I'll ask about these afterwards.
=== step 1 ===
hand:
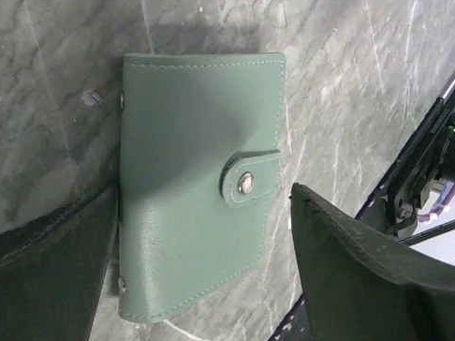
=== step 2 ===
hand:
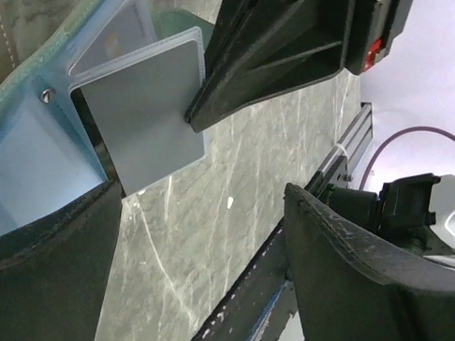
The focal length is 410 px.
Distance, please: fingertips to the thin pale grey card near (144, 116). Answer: Estimated at 0.049 metres.
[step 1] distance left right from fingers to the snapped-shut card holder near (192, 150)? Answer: Roughly 0.004 metres to the left for the snapped-shut card holder near (192, 150).
